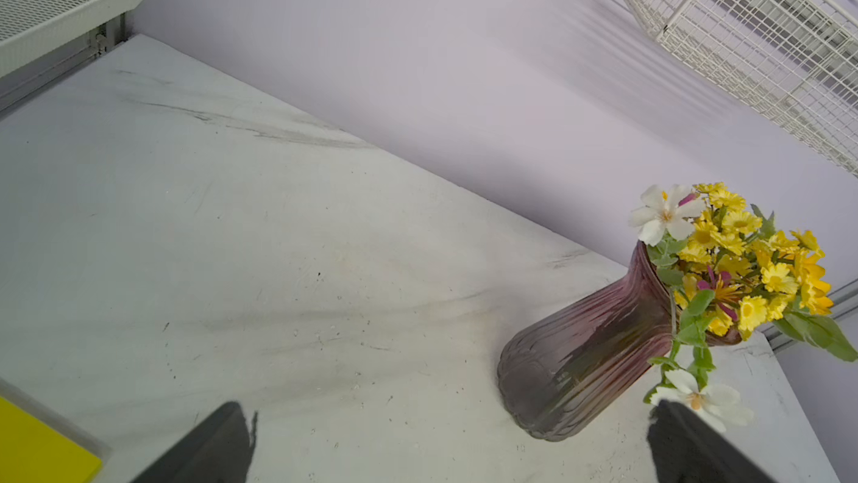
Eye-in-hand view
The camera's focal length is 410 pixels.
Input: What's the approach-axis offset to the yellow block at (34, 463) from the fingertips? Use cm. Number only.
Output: 8.6
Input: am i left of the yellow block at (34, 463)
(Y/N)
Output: N
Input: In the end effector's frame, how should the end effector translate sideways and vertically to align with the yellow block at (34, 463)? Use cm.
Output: left by 25.0, then down by 15.5
